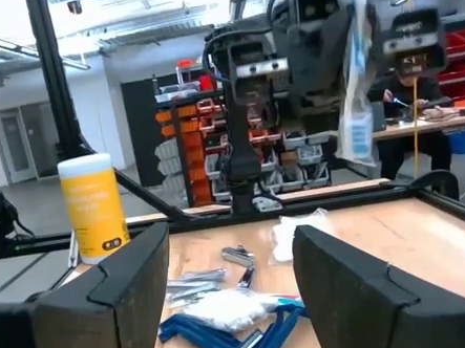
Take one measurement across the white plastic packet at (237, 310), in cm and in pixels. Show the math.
True size ≈ 11.5 cm
Edges: (182, 310), (271, 310)
Size in the image = 271 − 182 = 89 px
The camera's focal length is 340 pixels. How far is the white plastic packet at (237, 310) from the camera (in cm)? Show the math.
Distance from the camera = focal length × true size ÷ size in the image = 340 × 11.5 ÷ 89 = 43.9 cm
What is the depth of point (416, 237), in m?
0.56
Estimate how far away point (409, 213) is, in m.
0.66
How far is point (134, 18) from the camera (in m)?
5.11
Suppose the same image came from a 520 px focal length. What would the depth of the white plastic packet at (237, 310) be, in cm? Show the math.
Distance from the camera = focal length × true size ÷ size in the image = 520 × 11.5 ÷ 89 = 67.2 cm
